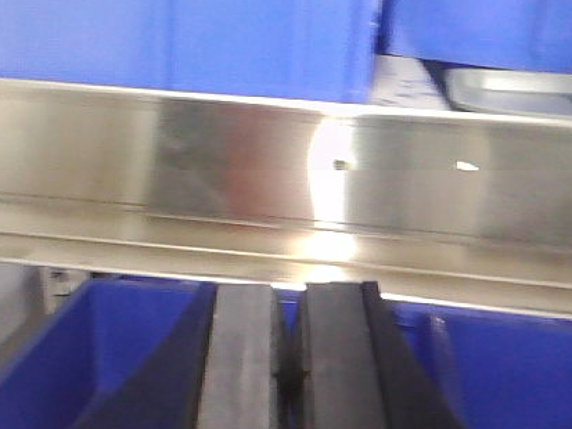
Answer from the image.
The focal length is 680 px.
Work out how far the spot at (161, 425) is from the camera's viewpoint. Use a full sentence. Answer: The spot at (161, 425) sits 79 mm from the camera.
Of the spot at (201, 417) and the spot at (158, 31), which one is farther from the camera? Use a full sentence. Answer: Of the pair the spot at (158, 31) and the spot at (201, 417), the one farther out is the spot at (158, 31).
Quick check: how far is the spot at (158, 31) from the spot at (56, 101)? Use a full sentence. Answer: The distance separating the spot at (158, 31) and the spot at (56, 101) is roughly 63 mm.
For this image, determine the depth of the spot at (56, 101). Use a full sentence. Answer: The camera sees the spot at (56, 101) at a depth of 336 mm.
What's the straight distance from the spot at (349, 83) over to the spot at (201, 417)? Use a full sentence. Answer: The spot at (349, 83) and the spot at (201, 417) sit about 280 mm from each other.
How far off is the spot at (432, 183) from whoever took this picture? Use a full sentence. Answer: In camera coordinates, the spot at (432, 183) has a depth of 335 mm.
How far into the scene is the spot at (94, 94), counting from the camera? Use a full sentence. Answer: Judging by eye, the spot at (94, 94) is 333 mm from the camera.
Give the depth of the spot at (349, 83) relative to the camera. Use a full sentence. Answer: From the lens, the spot at (349, 83) is about 346 mm away.
